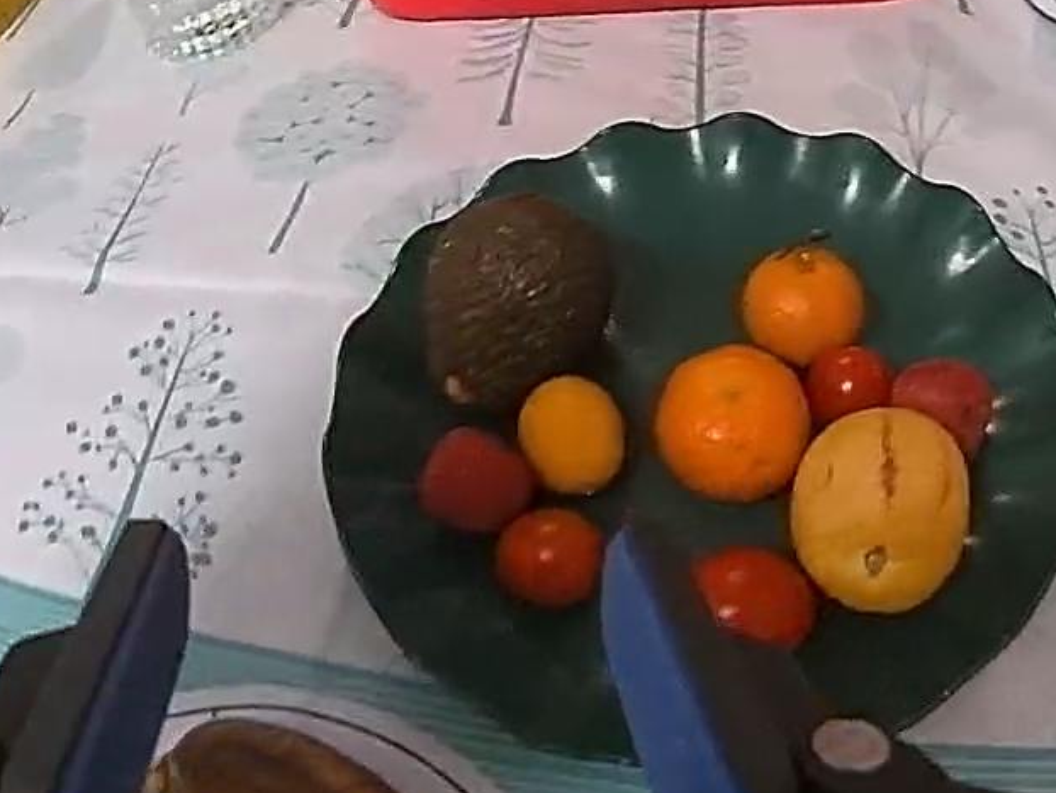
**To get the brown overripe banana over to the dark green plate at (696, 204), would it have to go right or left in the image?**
right

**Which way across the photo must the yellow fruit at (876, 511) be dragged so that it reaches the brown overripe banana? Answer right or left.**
left

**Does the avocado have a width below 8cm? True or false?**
True.

